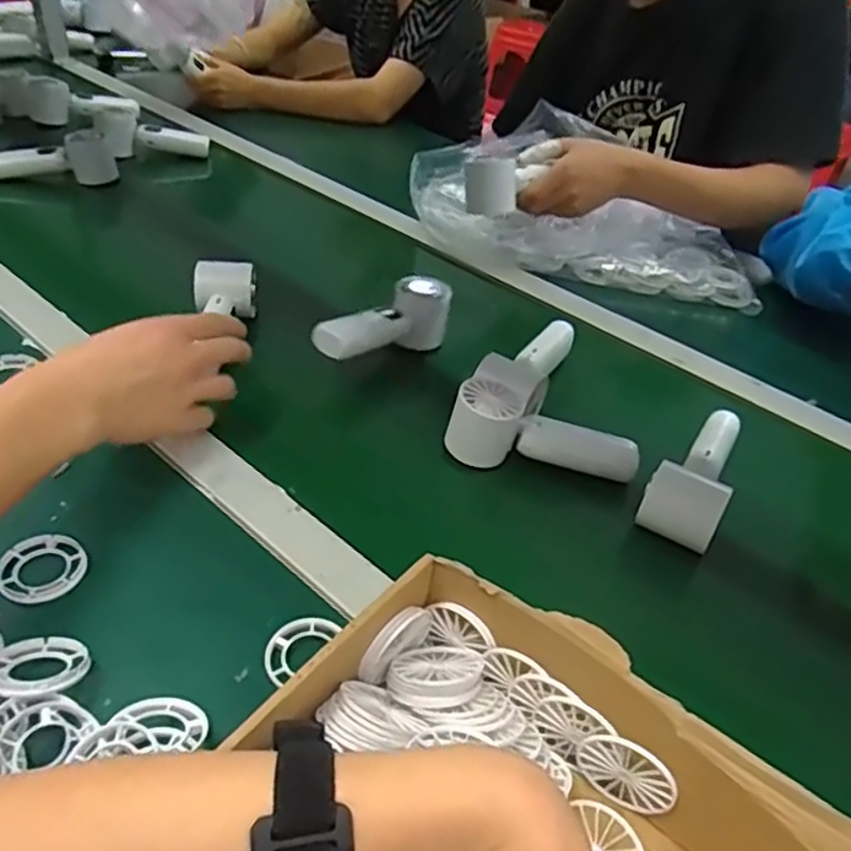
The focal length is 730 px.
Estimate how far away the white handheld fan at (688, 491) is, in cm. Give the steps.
Edge pixels: (729, 410), (669, 540)
Physical size: about 11.4 cm
Size in pixels = sqrt((729 - 669)^2 + (540 - 410)^2) = 143 px
Depth = focal length * physical size / size in pixels = 730 * 11.4 / 143 = 58.2 cm
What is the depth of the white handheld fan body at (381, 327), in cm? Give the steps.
Edge pixels: (312, 329), (448, 315)
Physical size: about 13.0 cm
Size in pixels = sqrt((448 - 312)^2 + (329 - 315)^2) = 137 px
Depth = focal length * physical size / size in pixels = 730 * 13.0 / 137 = 69.3 cm
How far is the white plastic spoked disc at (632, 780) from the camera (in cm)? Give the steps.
Edge pixels: (578, 745), (676, 803)
Physical size: about 5.9 cm
Size in pixels = sqrt((676 - 578)^2 + (803 - 745)^2) = 114 px
Depth = focal length * physical size / size in pixels = 730 * 5.9 / 114 = 37.8 cm
